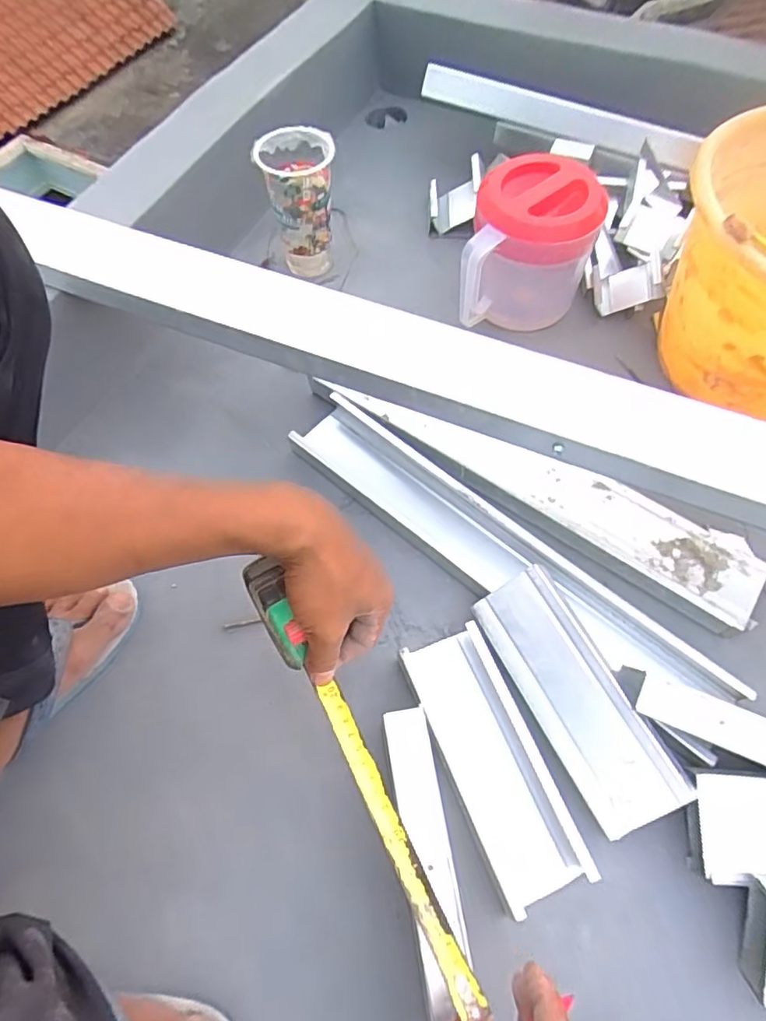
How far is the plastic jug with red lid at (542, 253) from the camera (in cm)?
69.1
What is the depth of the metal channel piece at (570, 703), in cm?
50.3
